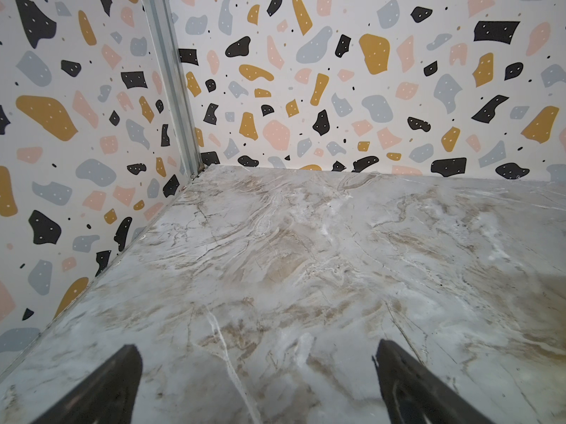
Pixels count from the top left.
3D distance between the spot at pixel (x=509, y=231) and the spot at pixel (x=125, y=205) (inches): 21.2
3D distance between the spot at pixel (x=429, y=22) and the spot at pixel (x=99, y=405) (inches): 20.5
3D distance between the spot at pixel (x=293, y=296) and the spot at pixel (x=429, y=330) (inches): 4.8
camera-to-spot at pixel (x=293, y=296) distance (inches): 9.7
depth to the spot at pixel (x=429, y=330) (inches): 8.7
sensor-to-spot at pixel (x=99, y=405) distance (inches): 2.5
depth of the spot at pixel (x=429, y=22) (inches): 15.0
